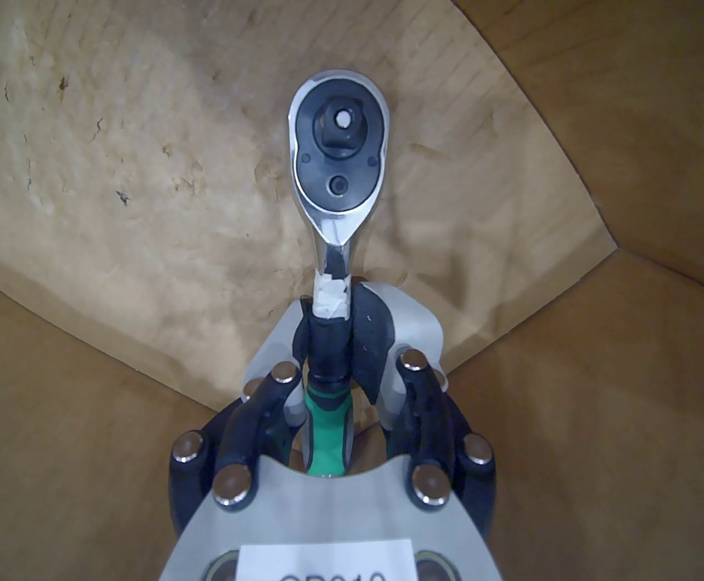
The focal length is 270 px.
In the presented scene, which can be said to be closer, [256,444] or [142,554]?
[256,444]

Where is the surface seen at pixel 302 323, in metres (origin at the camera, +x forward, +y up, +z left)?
(0.108, -0.016, 0.018)

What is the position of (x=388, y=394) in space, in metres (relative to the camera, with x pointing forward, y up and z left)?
(0.084, -0.035, -0.013)

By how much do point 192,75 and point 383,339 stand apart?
10.9cm

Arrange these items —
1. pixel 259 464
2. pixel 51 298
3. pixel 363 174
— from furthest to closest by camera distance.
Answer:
pixel 51 298
pixel 363 174
pixel 259 464

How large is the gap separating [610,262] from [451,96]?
0.097 metres

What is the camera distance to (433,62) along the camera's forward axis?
80 millimetres

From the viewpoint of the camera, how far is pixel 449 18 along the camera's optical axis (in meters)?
0.075

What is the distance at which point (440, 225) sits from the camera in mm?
103

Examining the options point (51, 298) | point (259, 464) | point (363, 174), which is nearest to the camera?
point (259, 464)

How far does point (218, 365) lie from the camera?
0.438 feet

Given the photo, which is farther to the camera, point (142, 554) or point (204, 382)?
point (204, 382)

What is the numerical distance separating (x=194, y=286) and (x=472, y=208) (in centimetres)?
11.9

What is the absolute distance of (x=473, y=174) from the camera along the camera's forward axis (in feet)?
0.312

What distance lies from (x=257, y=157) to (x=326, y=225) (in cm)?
3.5

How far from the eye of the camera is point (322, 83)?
0.242 ft

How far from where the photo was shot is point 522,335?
0.396 feet

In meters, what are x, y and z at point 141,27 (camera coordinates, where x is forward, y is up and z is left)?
(0.075, 0.081, 0.064)

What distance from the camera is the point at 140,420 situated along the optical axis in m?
0.127

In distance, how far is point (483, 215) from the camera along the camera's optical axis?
0.333 feet

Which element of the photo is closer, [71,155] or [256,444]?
[256,444]

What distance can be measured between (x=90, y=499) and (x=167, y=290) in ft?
0.292

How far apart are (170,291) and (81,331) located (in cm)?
5.8
